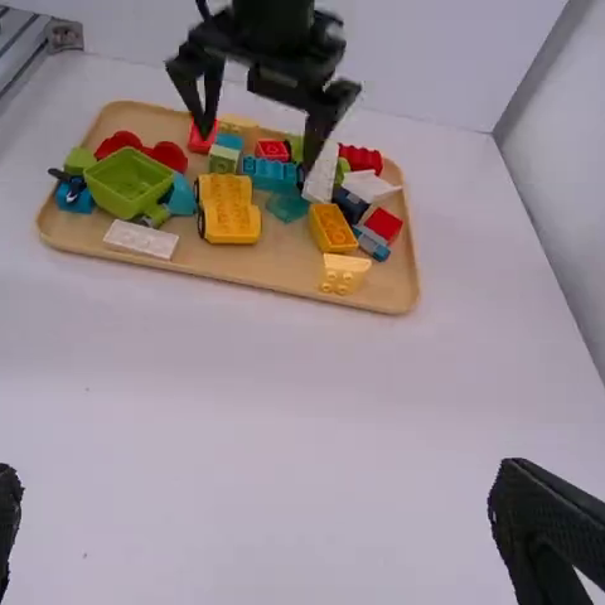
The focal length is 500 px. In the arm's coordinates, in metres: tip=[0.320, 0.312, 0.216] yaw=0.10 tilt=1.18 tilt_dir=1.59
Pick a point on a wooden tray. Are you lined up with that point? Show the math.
Wooden tray: at (231, 275)
Going straight down, the gripper lands: below the image
Error right in the image ≈ 0.020 m
Error up in the image ≈ 0.292 m
Image right, in the arm's axes = (cos(yaw), sin(yaw)) = (cos(0.10), sin(0.10)) = (0.995, 0.100)
Image up, in the arm's axes = (-sin(yaw), cos(yaw)) = (-0.100, 0.995)
Move = error right * image right + error up * image up = 0.020 * (0.995, 0.100) + 0.292 * (-0.100, 0.995) = (-0.009, 0.293) m
Goal = tip + move = (0.320, 0.312) + (-0.009, 0.293) = (0.311, 0.605) m
Distance to move = sqrt((-0.009)^2 + 0.293^2) = 0.293 m
Lined up (within 0.02 m)? 0.293 >= 0.02, so no
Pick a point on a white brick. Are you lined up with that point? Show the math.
White brick: at (141, 240)
Going straight down, the gripper lands: below the image
Error right in the image ≈ -0.066 m
Error up in the image ≈ 0.319 m
Image right, in the arm's axes = (cos(yaw), sin(yaw)) = (cos(0.10), sin(0.10)) = (0.995, 0.100)
Image up, in the arm's axes = (-sin(yaw), cos(yaw)) = (-0.100, 0.995)
Move = error right * image right + error up * image up = -0.066 * (0.995, 0.100) + 0.319 * (-0.100, 0.995) = (-0.098, 0.311) m
Goal = tip + move = (0.320, 0.312) + (-0.098, 0.311) = (0.222, 0.623) m
Distance to move = sqrt((-0.098)^2 + 0.311^2) = 0.326 m
Lined up (within 0.02 m)? 0.326 >= 0.02, so no
